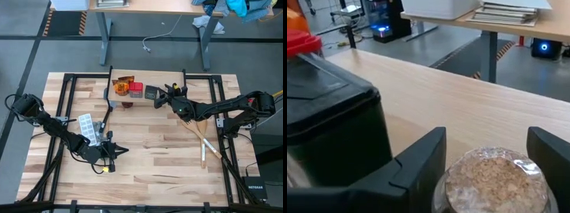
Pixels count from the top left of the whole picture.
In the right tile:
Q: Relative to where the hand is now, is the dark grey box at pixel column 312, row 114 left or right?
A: left
